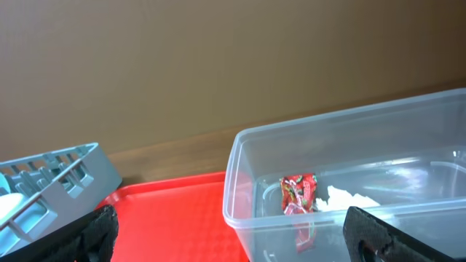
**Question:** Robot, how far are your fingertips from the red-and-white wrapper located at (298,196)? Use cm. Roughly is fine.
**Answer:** 26 cm

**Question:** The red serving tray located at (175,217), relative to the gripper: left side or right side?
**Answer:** Left

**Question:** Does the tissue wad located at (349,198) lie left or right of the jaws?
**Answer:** Right

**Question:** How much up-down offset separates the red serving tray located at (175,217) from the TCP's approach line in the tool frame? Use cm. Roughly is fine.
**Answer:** 22 cm down

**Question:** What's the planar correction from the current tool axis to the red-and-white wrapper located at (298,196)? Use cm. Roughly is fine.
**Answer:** 9 cm right, then 15 cm down

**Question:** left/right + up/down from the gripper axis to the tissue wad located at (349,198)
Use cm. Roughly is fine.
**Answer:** 14 cm right, then 12 cm down

